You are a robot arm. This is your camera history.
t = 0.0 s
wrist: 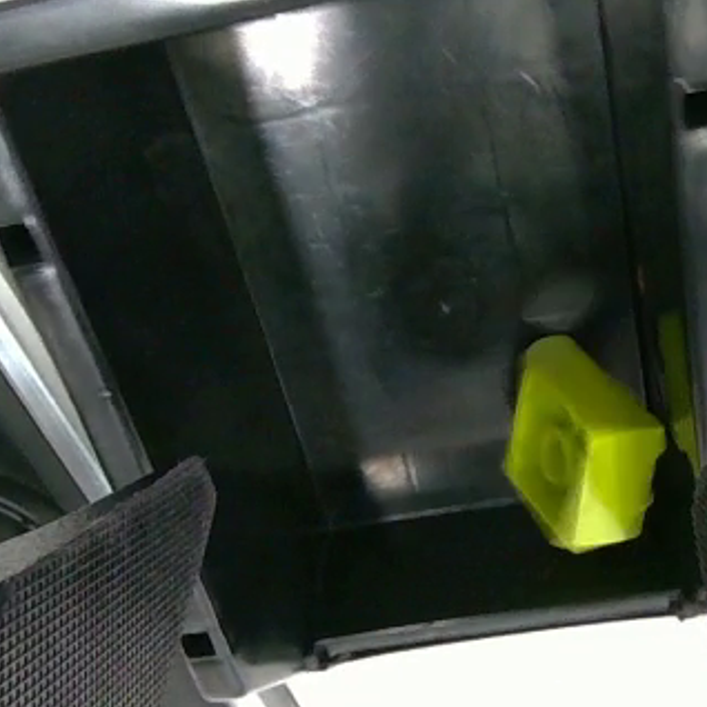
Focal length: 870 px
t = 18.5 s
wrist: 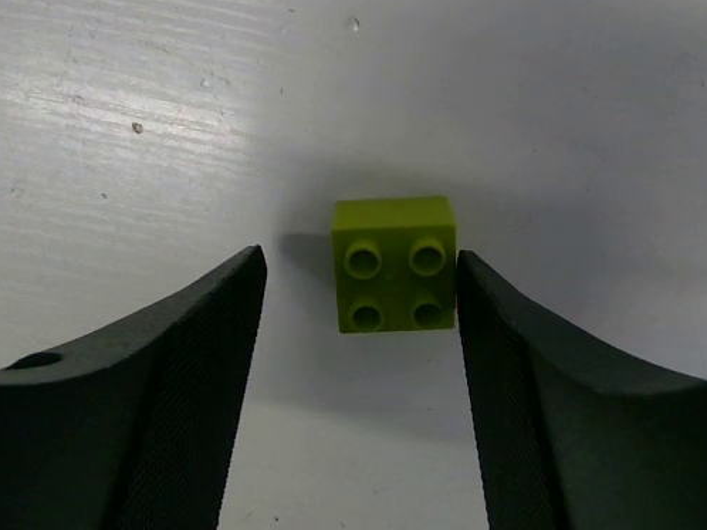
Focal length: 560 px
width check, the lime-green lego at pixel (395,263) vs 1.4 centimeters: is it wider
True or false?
true
